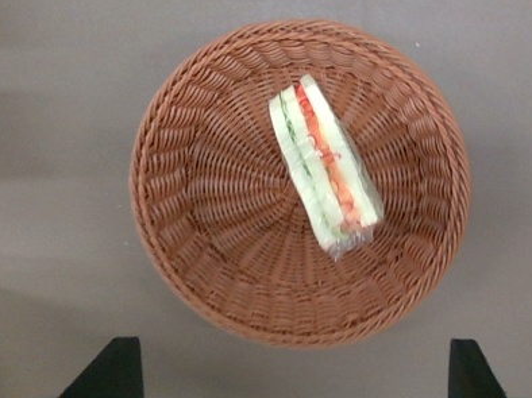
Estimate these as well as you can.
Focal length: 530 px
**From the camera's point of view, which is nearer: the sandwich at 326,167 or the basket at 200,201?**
The sandwich

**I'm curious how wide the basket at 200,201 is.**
Approximately 29.2 cm

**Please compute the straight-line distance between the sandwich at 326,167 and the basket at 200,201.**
Approximately 16.0 cm

